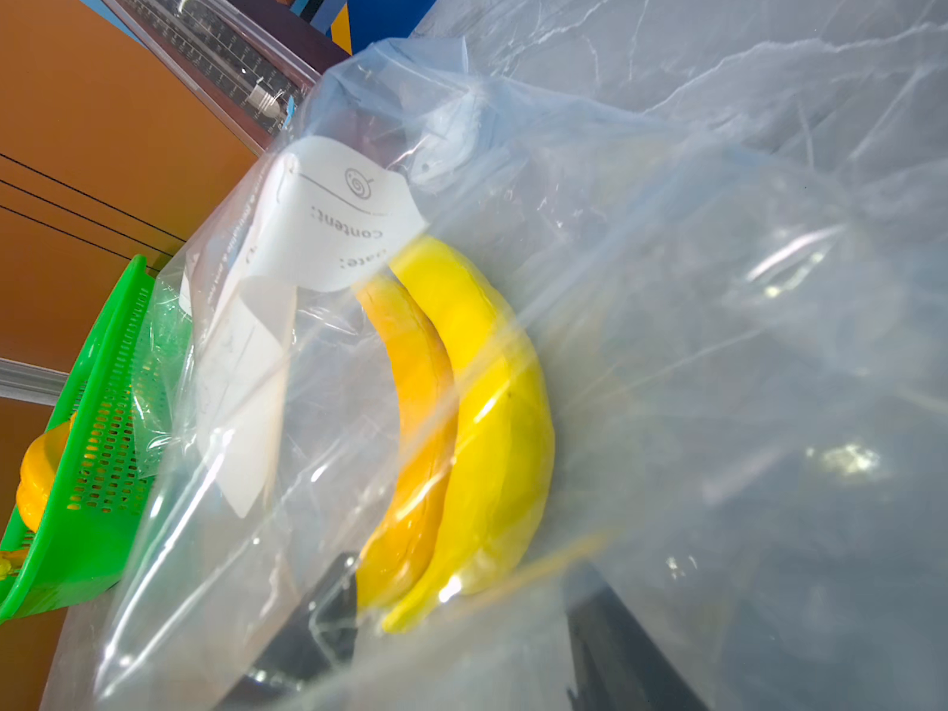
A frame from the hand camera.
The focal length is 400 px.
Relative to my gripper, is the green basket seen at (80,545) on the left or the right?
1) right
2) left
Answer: 2
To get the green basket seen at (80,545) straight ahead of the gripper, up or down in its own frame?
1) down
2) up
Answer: 1
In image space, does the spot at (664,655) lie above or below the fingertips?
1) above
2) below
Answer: 2
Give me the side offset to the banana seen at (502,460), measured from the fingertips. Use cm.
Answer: Right: 1.3 cm.
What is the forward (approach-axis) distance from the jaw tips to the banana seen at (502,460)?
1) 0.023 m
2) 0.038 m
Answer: 2
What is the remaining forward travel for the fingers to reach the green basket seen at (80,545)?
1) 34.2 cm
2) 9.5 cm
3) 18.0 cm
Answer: 3
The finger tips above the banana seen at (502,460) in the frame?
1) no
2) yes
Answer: 1
